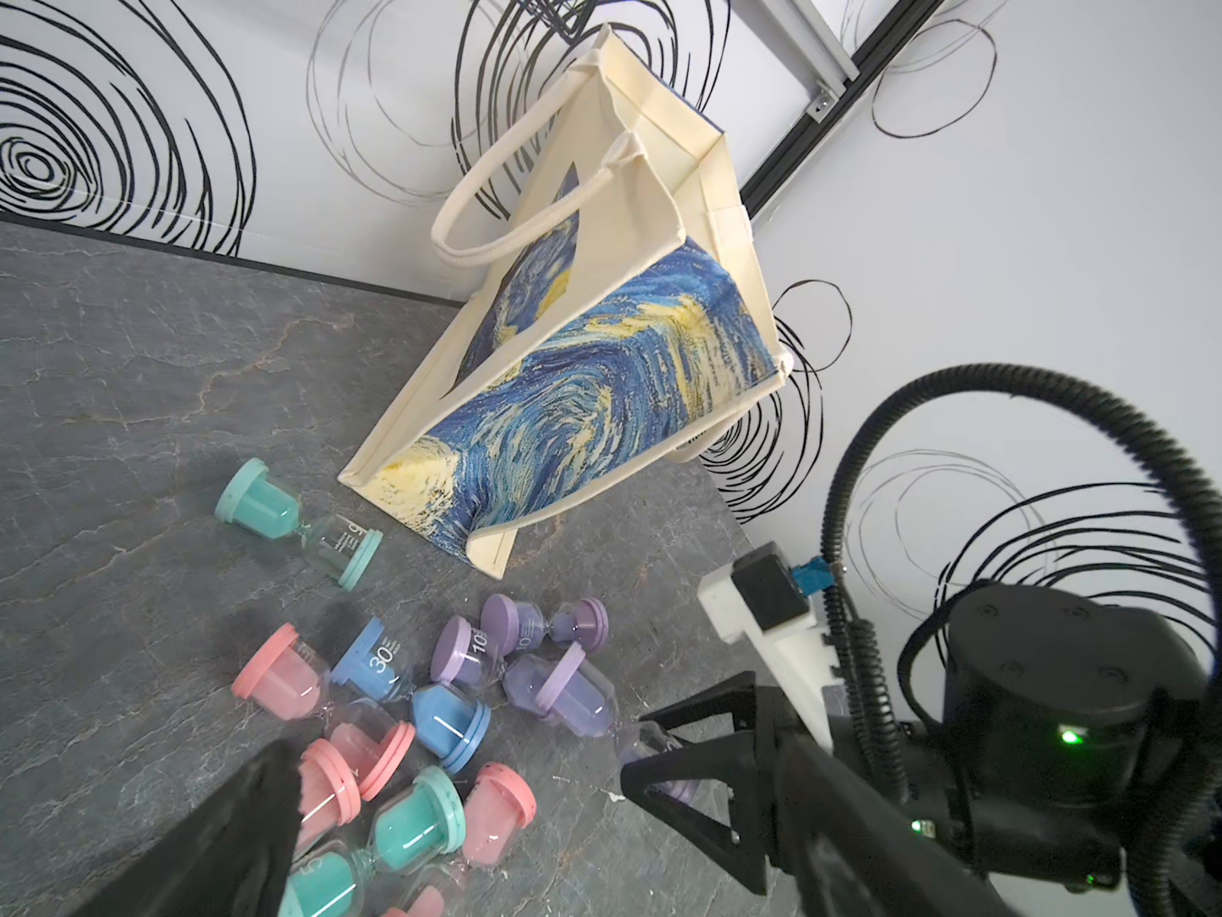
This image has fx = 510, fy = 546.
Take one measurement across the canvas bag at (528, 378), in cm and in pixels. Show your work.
Real span ≈ 42.2 cm
Edges: (396, 518), (731, 166)
Span in pixels = √((731 - 396)² + (518 - 166)²) = 486 px
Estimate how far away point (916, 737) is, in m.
0.242
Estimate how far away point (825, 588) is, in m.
0.228
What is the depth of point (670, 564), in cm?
60.0
